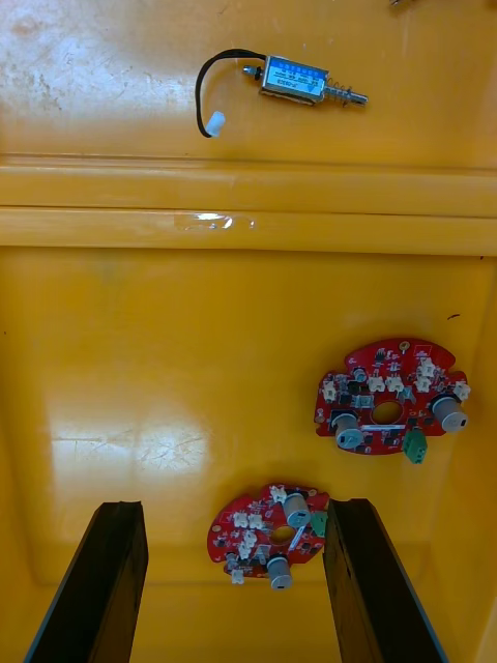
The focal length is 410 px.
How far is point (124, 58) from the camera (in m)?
0.195
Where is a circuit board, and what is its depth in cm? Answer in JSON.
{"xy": [413, 376], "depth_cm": 24.0}
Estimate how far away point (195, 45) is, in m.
0.193
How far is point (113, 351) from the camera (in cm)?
24.7
